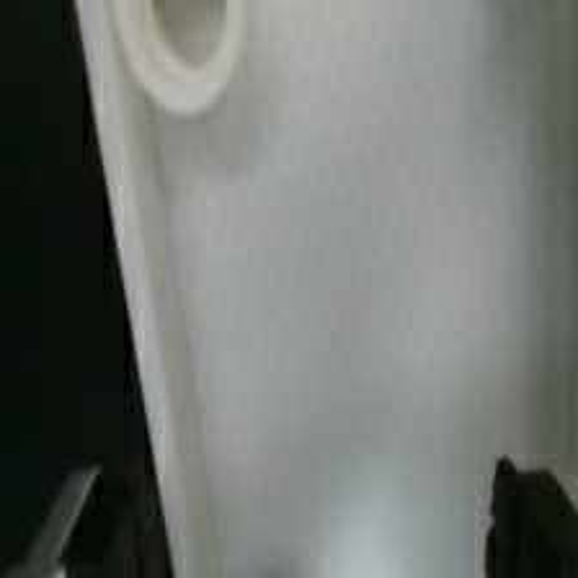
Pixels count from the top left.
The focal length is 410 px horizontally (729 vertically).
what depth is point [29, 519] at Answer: 0.161 m
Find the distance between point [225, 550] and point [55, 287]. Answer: 0.086 m
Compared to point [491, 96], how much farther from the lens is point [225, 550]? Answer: 0.025 m
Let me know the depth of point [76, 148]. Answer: 0.139 m
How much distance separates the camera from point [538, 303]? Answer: 0.154 m
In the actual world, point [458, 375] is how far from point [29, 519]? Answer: 0.171 m
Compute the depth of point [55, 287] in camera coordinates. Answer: 0.147 m
